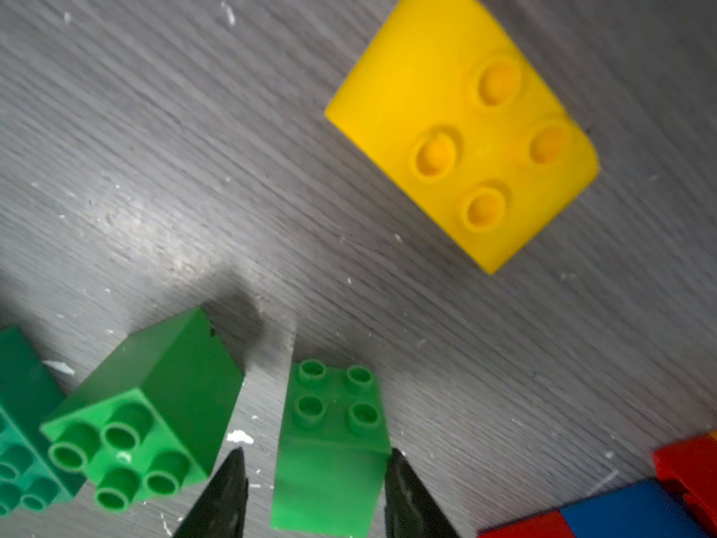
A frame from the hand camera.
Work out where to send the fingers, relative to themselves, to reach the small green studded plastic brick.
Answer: Right 0.0 inches, up 0.4 inches, back 0.2 inches
